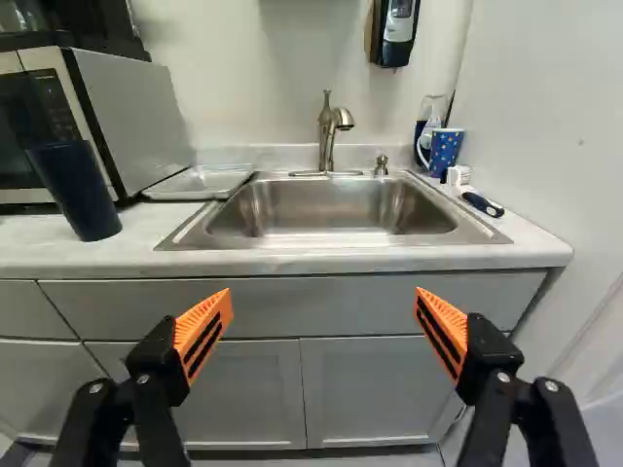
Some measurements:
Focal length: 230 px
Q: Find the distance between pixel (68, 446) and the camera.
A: 7.7 cm
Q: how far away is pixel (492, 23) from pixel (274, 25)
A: 59.4 cm
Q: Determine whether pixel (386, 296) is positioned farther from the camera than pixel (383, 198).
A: no
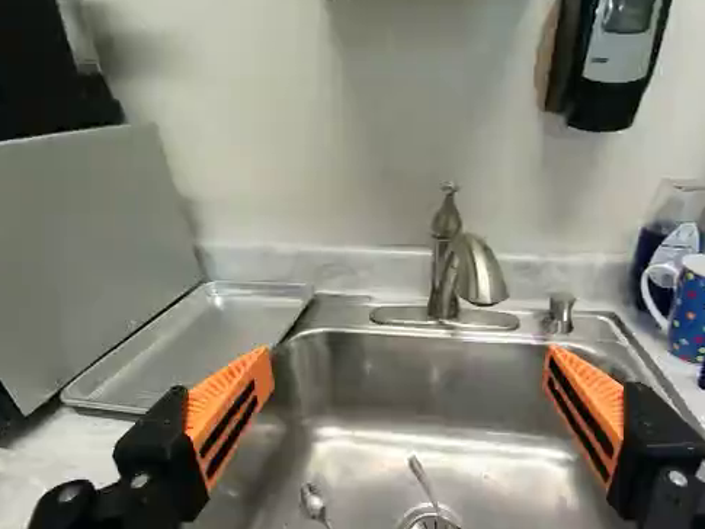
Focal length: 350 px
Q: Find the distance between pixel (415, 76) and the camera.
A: 54.5 cm
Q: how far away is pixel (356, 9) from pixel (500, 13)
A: 21.1 cm
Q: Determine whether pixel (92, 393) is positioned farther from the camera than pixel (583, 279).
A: no
